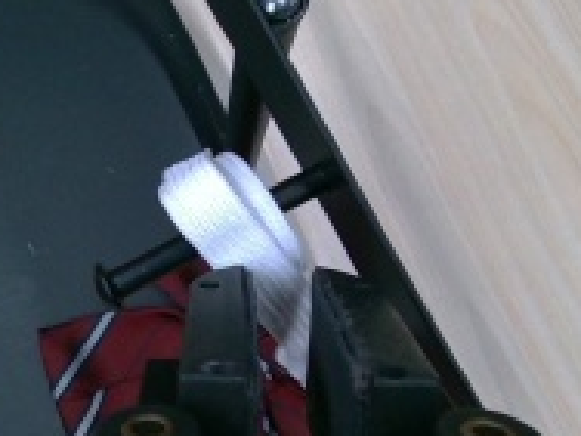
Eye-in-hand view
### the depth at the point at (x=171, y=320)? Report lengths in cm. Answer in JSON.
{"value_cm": 27.7}

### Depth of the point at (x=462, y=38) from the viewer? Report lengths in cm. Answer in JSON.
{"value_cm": 33.4}

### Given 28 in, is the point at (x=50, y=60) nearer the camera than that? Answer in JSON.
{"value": true}

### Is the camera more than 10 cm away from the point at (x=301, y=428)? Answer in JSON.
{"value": true}

